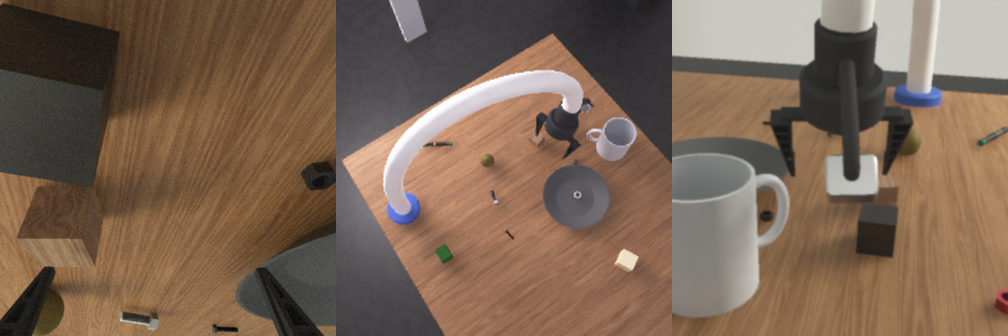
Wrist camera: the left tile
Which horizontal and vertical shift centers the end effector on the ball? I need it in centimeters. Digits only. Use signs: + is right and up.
-9, -13

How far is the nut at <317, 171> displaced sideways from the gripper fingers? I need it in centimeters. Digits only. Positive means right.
7

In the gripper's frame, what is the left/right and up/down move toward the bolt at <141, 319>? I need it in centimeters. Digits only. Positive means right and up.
-1, -19

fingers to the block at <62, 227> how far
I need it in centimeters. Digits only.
5

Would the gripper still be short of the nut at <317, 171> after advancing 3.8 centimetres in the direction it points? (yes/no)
No

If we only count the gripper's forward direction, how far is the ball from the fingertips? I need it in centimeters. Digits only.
5

